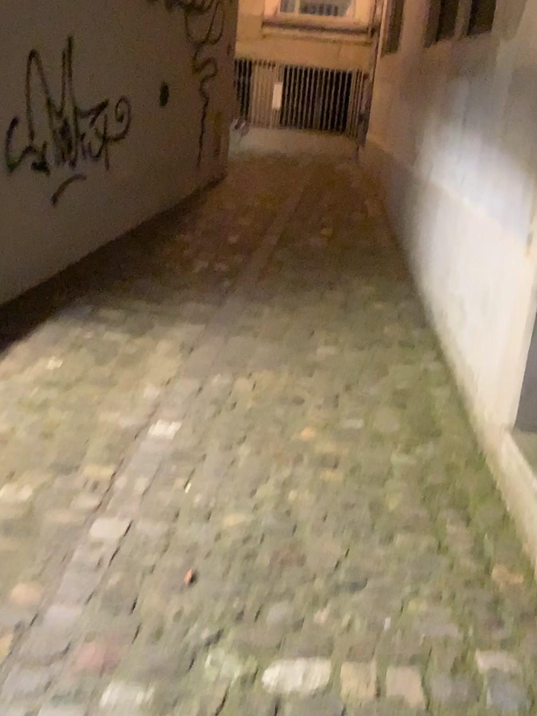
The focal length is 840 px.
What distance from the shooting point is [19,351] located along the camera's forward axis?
3000mm

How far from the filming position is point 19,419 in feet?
8.42

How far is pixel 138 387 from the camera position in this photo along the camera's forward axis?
9.31ft

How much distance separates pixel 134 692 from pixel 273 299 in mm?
2367

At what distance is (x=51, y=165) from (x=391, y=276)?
5.76 feet

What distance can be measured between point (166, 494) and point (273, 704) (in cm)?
76

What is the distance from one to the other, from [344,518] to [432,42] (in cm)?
314

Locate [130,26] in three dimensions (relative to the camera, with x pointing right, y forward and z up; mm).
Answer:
(-691, 4202, 1662)

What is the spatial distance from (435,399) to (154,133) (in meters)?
2.62

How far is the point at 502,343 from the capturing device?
244 centimetres

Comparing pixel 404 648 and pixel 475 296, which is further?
pixel 475 296

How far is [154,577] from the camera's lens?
76.3 inches

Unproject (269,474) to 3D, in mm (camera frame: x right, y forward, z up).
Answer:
(3, 2398, -331)

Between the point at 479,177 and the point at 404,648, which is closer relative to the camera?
the point at 404,648

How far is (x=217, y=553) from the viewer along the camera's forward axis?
2037mm

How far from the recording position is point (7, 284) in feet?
11.0

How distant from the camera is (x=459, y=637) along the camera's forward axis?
182 centimetres

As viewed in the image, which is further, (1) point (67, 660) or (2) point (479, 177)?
(2) point (479, 177)

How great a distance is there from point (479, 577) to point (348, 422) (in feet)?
2.67

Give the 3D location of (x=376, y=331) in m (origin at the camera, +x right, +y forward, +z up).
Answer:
(0.46, 3.53, 0.11)

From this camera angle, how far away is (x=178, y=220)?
193 inches
